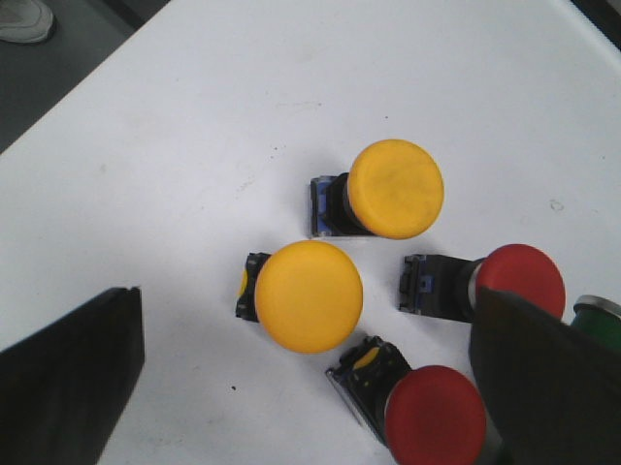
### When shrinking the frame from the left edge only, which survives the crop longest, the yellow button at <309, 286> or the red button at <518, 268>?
the red button

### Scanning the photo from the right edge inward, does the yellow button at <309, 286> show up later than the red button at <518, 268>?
yes

